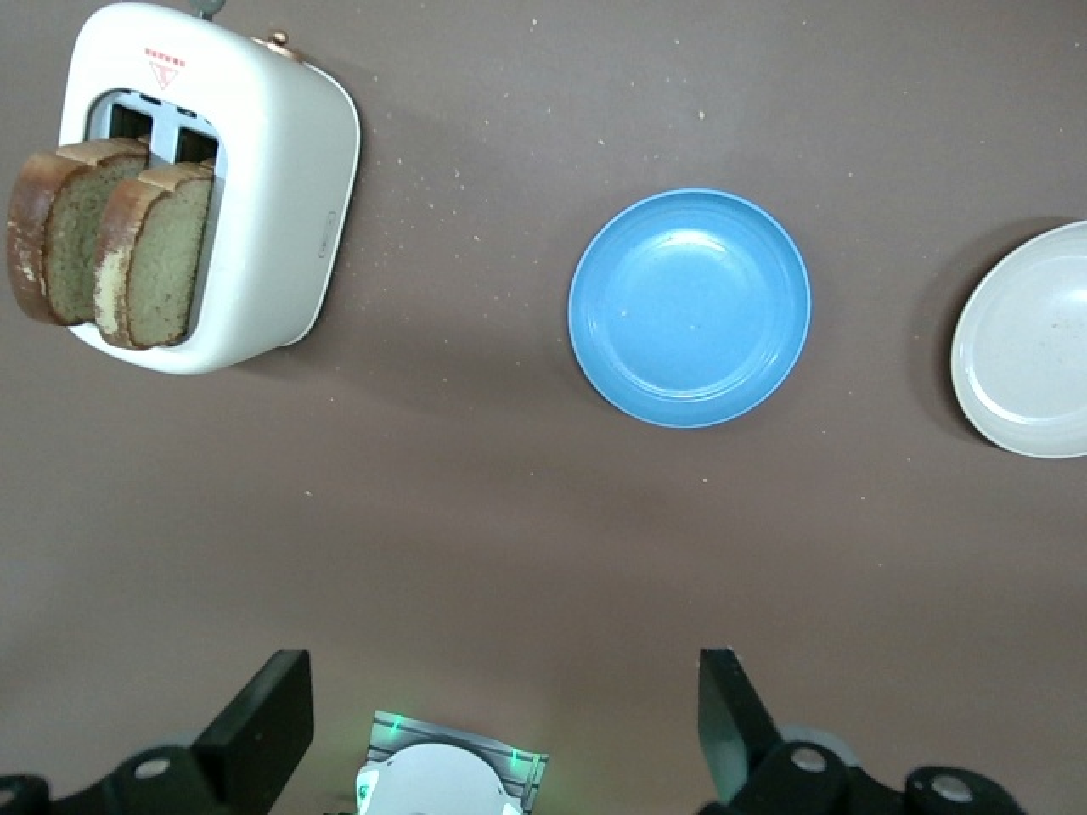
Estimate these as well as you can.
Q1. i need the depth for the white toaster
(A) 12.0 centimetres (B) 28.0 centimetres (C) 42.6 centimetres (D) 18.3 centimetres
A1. (C) 42.6 centimetres

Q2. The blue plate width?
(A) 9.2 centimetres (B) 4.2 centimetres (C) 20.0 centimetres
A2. (C) 20.0 centimetres

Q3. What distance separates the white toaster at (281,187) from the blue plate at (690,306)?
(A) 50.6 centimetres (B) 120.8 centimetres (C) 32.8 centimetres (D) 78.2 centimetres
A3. (C) 32.8 centimetres

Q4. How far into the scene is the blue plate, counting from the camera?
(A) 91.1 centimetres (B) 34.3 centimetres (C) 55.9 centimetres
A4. (C) 55.9 centimetres

